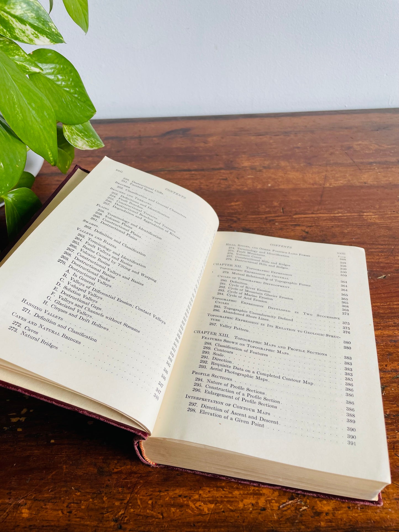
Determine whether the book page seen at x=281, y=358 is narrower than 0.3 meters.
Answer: Yes.
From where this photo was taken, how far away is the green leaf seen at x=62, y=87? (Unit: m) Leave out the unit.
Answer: 0.398
